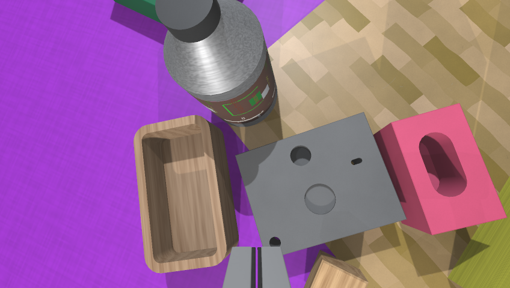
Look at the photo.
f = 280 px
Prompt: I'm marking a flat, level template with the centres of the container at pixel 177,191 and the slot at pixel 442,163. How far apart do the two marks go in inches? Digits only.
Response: 7.7

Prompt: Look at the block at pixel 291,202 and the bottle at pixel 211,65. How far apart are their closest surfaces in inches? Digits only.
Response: 1.1

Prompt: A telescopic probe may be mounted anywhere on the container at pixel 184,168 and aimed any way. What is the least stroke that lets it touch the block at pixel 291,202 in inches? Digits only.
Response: 0.7

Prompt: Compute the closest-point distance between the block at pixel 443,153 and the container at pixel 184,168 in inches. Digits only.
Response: 5.3

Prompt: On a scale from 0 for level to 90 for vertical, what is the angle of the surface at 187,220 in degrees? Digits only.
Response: 0

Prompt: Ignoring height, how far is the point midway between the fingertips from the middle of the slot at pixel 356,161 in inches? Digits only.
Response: 3.0

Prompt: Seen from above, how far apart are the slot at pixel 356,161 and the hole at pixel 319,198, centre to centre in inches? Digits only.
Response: 1.6

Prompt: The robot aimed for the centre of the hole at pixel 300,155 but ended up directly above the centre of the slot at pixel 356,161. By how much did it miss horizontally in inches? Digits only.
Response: 1.7

